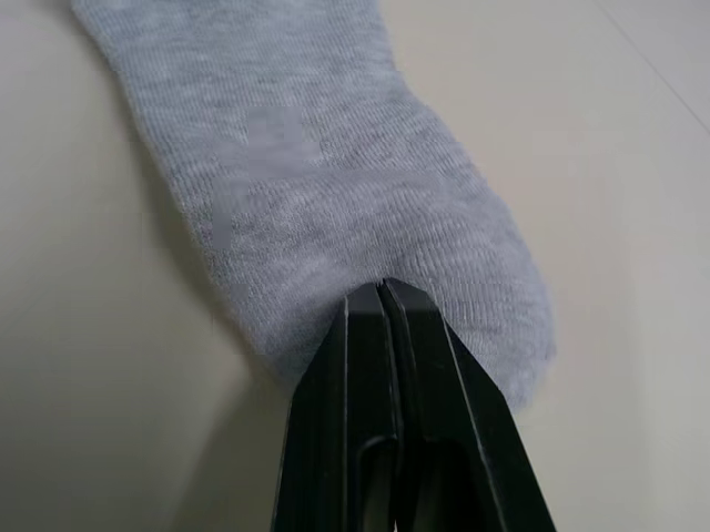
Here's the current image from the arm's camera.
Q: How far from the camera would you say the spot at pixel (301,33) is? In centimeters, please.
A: Looks like 12.2 centimeters.
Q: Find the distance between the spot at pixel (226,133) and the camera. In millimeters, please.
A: Roughly 102 millimeters.
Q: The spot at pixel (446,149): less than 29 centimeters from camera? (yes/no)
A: yes
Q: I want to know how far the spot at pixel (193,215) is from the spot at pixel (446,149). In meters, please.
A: I'd say 0.067 meters.
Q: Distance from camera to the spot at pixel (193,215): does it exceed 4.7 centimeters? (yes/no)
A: yes
